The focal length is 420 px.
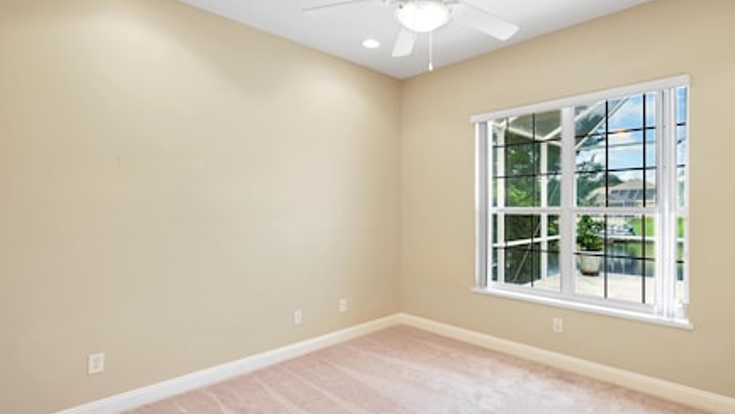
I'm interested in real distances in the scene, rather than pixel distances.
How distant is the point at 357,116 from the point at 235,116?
4.11 ft

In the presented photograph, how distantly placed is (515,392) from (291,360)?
1825mm

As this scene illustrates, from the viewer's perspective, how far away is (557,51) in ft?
10.6

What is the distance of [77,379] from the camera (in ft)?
9.23

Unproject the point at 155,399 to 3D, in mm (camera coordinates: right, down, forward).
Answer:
(-1374, 1272, 3060)

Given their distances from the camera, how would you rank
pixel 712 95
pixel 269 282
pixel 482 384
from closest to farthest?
pixel 712 95 → pixel 482 384 → pixel 269 282

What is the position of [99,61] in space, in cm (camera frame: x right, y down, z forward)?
(-164, -91, 282)

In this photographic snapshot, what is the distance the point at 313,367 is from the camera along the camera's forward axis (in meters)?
3.50

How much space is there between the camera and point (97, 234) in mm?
2855

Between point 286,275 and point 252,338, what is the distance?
55 cm

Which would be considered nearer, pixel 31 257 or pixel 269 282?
pixel 31 257

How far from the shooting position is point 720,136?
2389mm

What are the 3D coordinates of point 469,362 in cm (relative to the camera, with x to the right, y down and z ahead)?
(87, 128, 346)

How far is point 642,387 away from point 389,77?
142 inches

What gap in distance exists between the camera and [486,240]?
13.0 feet

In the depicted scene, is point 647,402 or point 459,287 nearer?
point 647,402

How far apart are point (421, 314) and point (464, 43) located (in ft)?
8.90

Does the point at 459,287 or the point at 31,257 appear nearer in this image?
the point at 31,257

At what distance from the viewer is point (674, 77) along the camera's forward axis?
8.43ft

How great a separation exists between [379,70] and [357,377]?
2942 millimetres

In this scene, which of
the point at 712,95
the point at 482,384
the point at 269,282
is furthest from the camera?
the point at 269,282

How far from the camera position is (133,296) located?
9.86 ft

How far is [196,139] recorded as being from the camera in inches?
128
